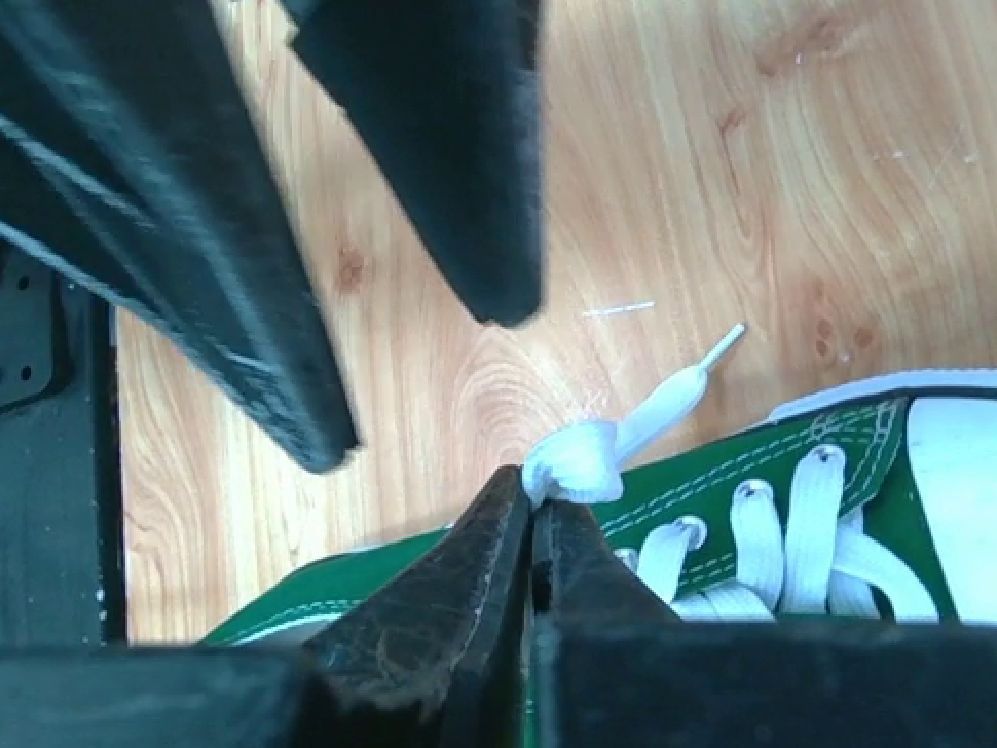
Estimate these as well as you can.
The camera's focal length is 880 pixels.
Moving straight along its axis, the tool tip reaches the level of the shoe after 2 cm.
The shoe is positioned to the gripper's right.
